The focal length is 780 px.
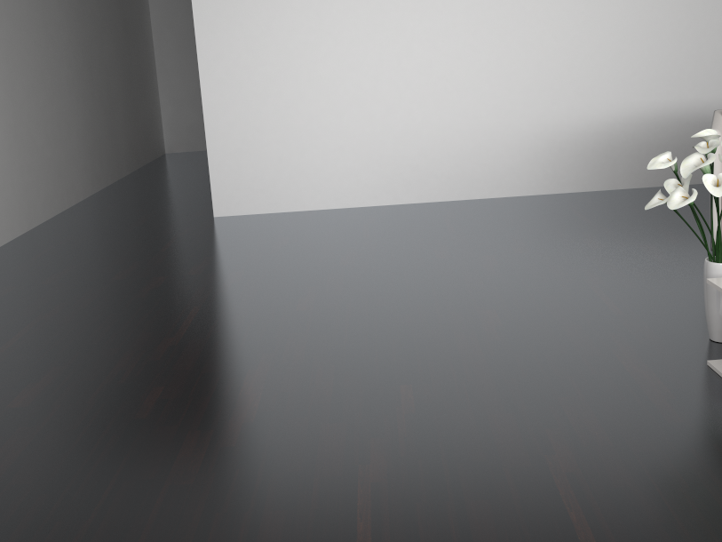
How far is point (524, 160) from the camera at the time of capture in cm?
568

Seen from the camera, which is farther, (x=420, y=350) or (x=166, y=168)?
(x=166, y=168)

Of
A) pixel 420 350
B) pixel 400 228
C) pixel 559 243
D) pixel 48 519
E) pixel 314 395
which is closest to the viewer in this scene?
pixel 48 519

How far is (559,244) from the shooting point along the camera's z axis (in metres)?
4.45

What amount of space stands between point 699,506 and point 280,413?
1.29 metres

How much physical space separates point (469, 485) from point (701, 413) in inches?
32.4

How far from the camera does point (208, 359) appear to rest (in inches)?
127

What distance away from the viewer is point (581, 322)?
131 inches

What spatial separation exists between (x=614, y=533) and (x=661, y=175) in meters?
4.22

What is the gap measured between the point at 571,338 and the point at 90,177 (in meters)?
5.27

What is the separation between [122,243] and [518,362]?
10.4 feet

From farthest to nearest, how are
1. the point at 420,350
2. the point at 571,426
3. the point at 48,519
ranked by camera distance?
the point at 420,350, the point at 571,426, the point at 48,519

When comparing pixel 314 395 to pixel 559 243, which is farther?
pixel 559 243

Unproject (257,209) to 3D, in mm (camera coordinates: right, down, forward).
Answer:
(-774, -458, 5802)

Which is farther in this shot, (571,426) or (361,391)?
(361,391)

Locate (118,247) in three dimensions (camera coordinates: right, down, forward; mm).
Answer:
(-1594, -154, 5127)

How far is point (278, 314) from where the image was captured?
3.68m

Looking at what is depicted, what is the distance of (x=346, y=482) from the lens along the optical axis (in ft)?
7.56

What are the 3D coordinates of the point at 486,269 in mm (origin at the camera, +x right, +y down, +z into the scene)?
(647, -11, 4105)

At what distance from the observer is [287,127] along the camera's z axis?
221 inches

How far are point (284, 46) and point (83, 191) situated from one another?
8.52ft

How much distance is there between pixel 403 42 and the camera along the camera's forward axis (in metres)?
5.44

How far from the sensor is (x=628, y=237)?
4.49m
